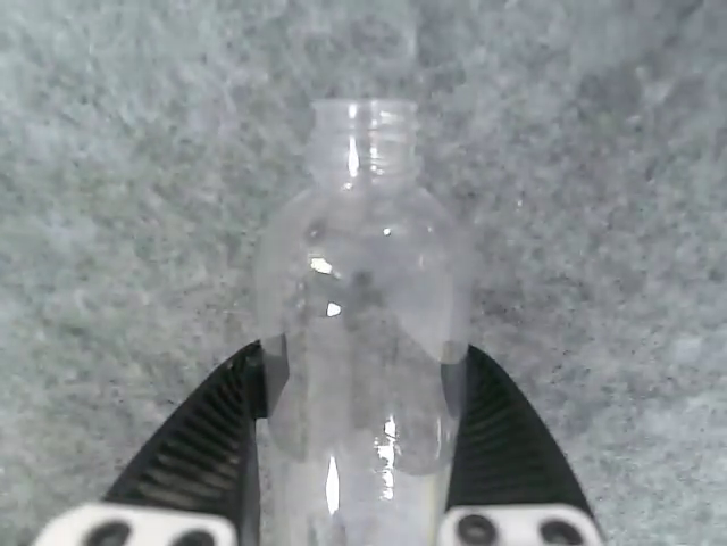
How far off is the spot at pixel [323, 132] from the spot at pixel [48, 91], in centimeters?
approx 5.8 centimeters
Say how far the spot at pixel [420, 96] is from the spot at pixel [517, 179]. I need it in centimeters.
Straight line: 2.9 centimeters.
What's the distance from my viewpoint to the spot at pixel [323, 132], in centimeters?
The depth is 10.9 centimeters.
